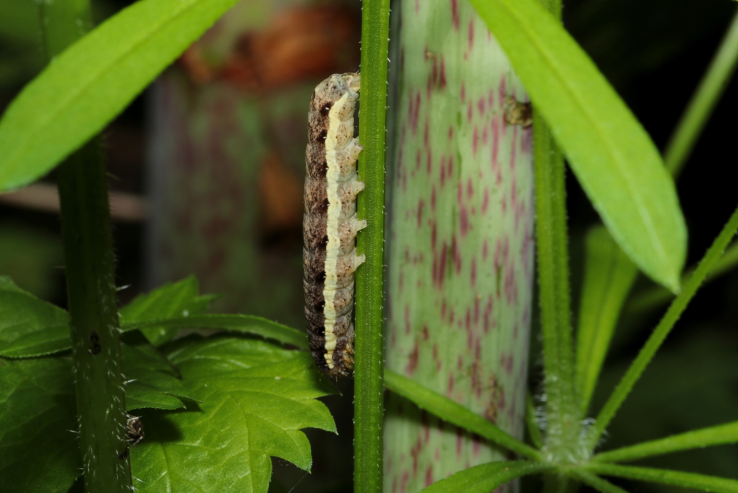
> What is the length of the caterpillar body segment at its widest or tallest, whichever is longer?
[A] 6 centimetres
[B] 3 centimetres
B
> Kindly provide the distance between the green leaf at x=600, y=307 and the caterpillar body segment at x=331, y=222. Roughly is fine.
3 centimetres
